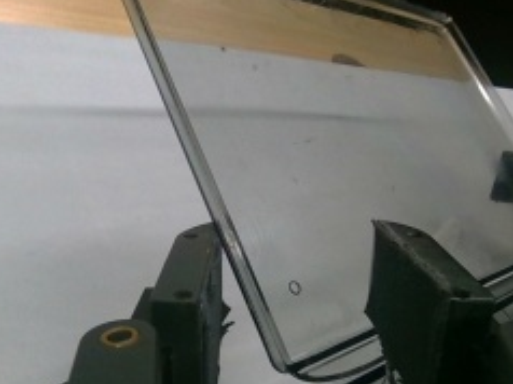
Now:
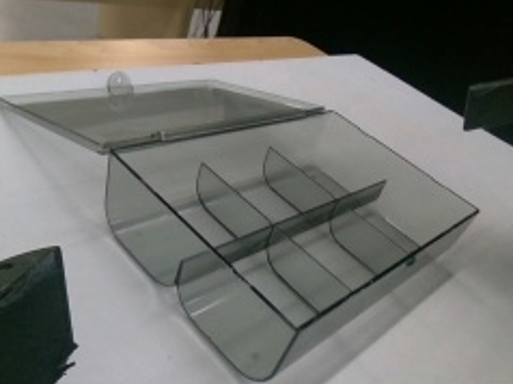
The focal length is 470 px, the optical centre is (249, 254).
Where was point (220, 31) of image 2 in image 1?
out of view
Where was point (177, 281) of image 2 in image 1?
out of view
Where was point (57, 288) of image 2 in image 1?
on the gripper
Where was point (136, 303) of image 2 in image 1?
out of view
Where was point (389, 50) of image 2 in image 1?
out of view
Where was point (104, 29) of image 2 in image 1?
out of view
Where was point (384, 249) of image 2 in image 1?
out of view
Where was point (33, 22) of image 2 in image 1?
out of view
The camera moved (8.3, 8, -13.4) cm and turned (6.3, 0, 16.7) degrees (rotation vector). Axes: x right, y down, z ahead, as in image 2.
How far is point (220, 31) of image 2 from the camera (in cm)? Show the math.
Match in image 1: out of view, so can't triangulate
Depth by eye ~ 149.3 cm
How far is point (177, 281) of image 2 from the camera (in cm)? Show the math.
Match in image 1: out of view, so can't triangulate
Depth by eye ~ 20.8 cm
